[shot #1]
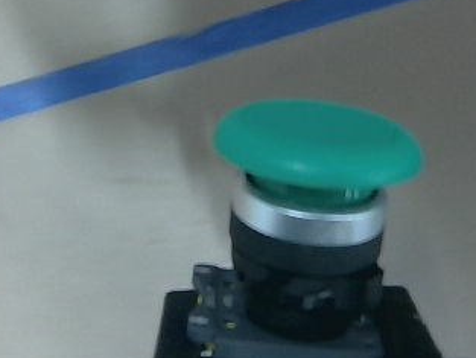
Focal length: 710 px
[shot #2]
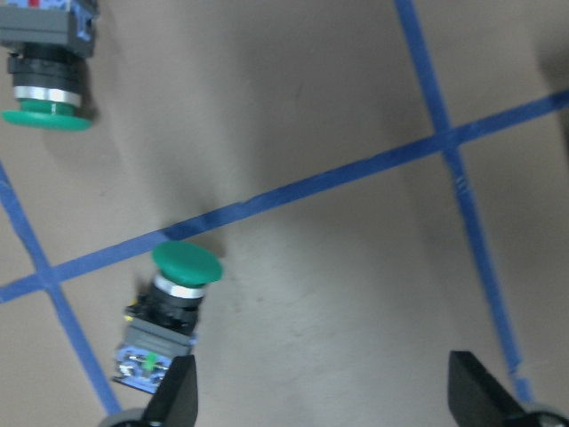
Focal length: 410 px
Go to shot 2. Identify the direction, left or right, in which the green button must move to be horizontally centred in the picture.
right

